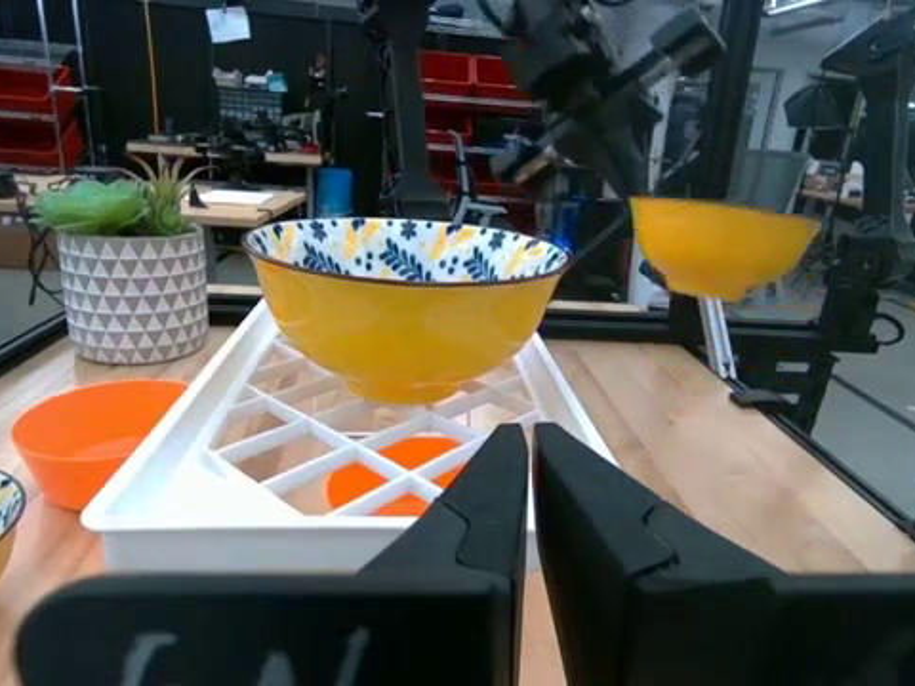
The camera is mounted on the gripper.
Tell me whether the jaws would still fall short of the orange bowl at pixel (82,429) once pushed 5 inches along their axis. Reply YES or NO. -> YES
You're trying to reach the orange bowl at pixel (82,429). Move left or right? -> Left
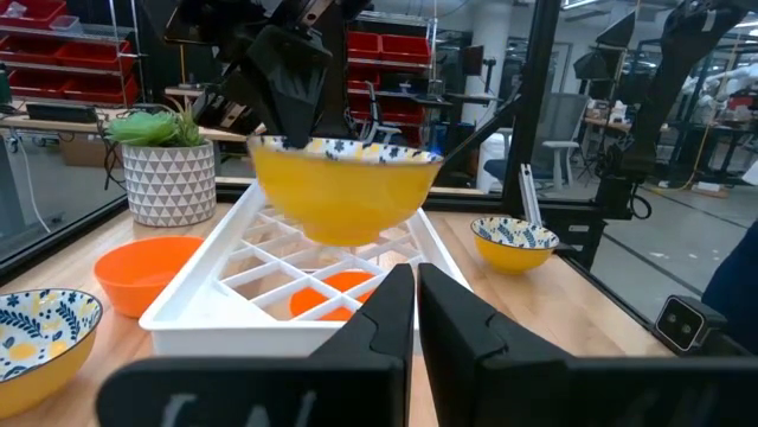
Tell me whether the jaws would still fall short of the orange bowl at pixel (135,271) once pushed 9 inches along their axis. Reply YES or NO. -> YES
You're trying to reach the orange bowl at pixel (135,271). Move left or right? -> Left
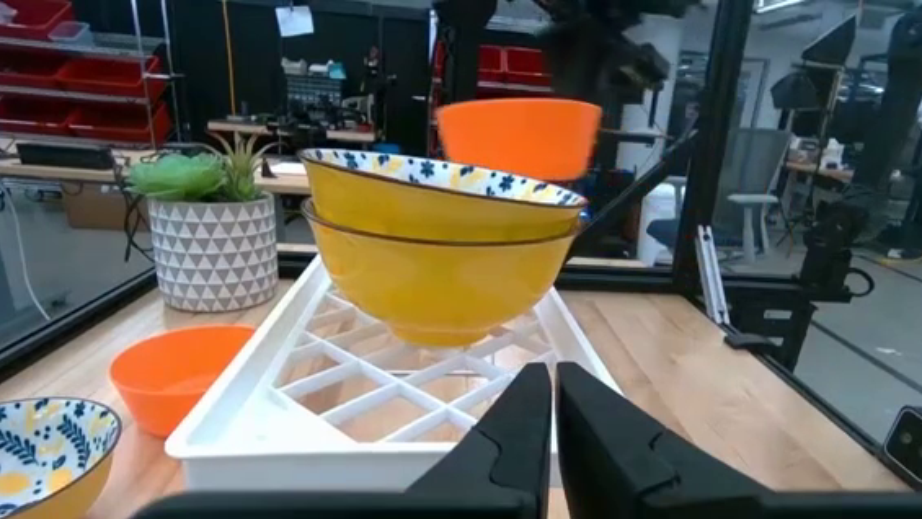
Tell me whether the jaws would still fall short of the orange bowl at pixel (167,368) once pushed 6.3 inches along their axis. Reply YES or NO. -> YES
You're trying to reach the orange bowl at pixel (167,368). Move left or right? -> Left
